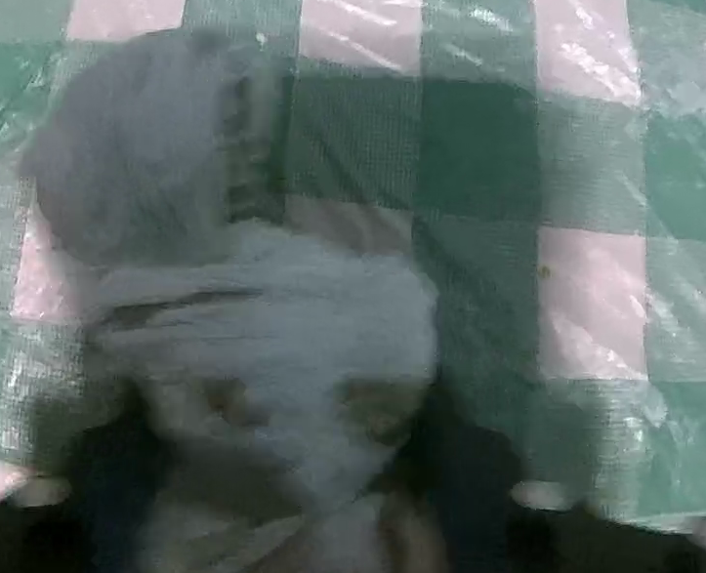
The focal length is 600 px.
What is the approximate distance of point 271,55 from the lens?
133mm

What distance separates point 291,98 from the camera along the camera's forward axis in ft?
0.436

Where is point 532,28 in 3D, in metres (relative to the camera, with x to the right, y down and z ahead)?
(0.047, -0.064, 0.139)

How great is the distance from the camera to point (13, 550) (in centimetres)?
6.1

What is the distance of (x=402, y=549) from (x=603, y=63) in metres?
0.125

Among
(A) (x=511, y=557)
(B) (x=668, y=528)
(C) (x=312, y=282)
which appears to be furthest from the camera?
(B) (x=668, y=528)

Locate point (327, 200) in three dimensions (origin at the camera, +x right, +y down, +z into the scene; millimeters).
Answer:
(-6, -19, 132)

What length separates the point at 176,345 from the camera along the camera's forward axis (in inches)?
3.78

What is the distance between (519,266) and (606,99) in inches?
1.99

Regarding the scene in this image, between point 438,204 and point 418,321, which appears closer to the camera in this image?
point 418,321

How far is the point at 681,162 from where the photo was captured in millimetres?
139

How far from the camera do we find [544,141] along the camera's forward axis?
137 millimetres

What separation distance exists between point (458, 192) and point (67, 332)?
0.307 feet

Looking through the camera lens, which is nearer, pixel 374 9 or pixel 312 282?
pixel 312 282

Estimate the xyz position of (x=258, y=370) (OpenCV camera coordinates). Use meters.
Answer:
(-0.015, 0.014, 0.097)

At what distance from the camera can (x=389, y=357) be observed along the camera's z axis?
4.02 inches

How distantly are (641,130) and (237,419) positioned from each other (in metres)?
0.119

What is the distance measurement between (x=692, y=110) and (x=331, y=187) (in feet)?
0.333

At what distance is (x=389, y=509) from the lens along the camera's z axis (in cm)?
11.3

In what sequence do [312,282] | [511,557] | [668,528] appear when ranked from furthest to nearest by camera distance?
[668,528], [312,282], [511,557]

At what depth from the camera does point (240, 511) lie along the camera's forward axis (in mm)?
109

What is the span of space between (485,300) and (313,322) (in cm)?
4.9

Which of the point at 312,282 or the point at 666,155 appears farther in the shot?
the point at 666,155
